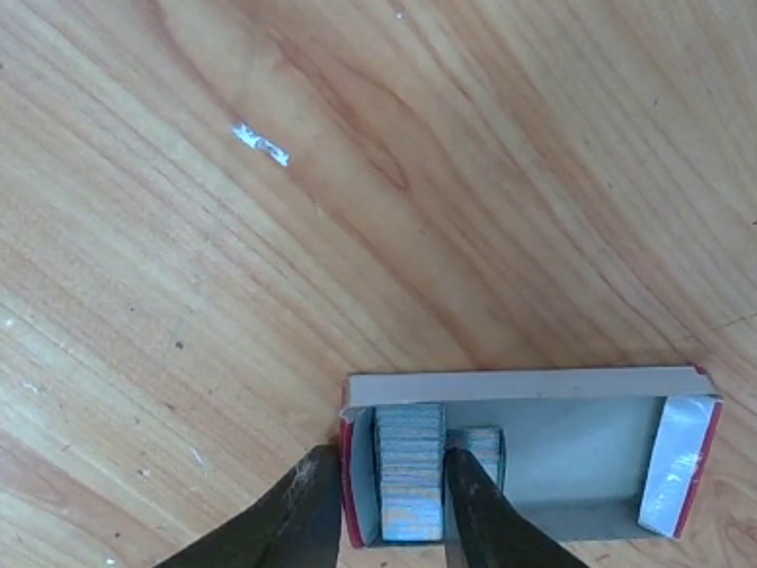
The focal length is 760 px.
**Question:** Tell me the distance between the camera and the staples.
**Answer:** 14.5 cm

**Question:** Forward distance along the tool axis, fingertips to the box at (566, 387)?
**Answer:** 0.5 cm

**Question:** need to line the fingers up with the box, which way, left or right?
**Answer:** right

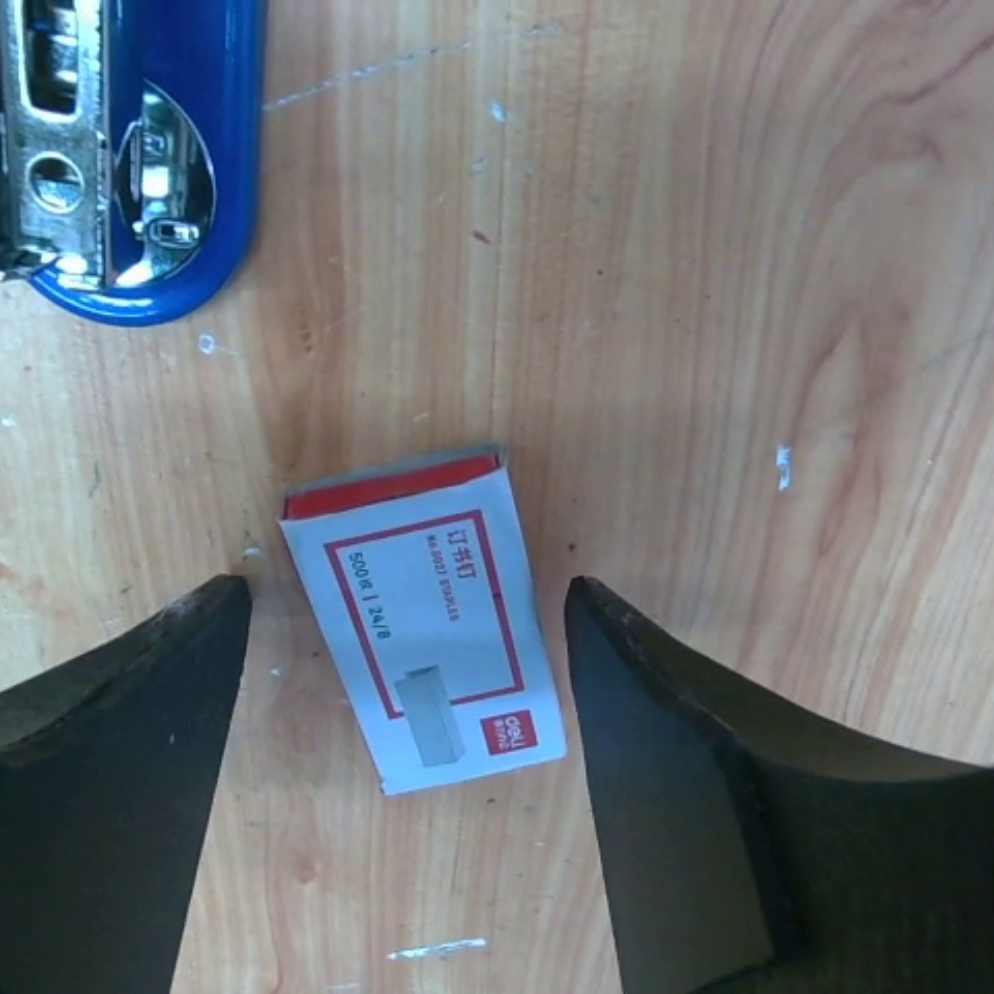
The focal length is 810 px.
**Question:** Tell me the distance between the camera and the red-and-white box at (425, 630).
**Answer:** 14.6 cm

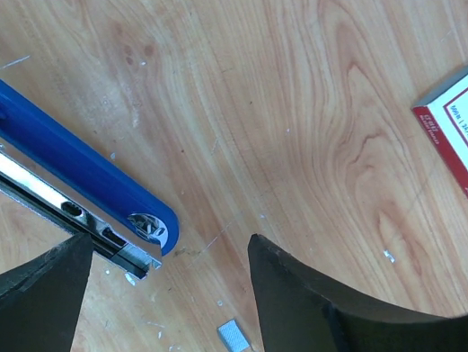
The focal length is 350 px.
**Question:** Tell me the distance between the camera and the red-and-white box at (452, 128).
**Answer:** 18.3 cm

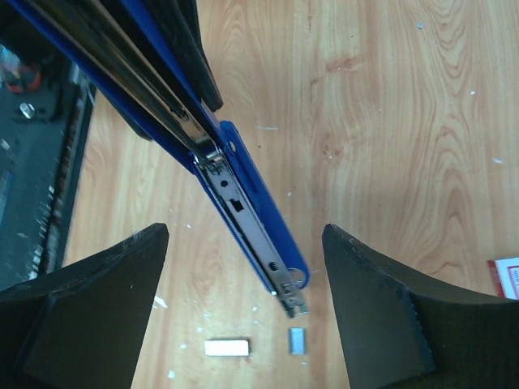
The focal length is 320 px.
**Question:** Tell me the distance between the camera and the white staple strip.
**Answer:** 27.4 cm

